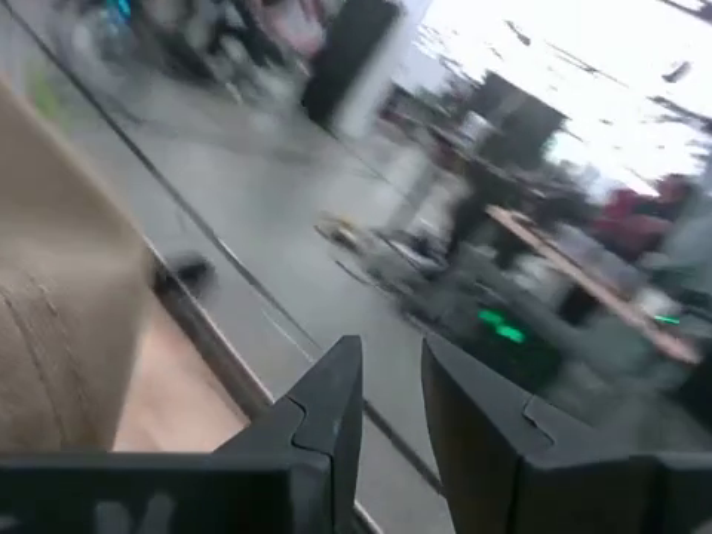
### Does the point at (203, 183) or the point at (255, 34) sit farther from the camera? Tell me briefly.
The point at (255, 34) is farther.

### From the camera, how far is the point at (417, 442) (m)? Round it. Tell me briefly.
2.1 m from the camera.

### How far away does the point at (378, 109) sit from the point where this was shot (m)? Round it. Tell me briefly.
Estimated at 4.5 m.

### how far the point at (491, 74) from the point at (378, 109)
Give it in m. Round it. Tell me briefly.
The distance is about 1.5 m.

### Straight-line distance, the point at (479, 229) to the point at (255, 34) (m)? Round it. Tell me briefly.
My estimate is 2.7 m.

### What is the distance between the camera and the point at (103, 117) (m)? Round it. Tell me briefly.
About 2.9 m from the camera.

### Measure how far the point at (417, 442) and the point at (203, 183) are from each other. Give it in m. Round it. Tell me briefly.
They're about 2.0 m apart.

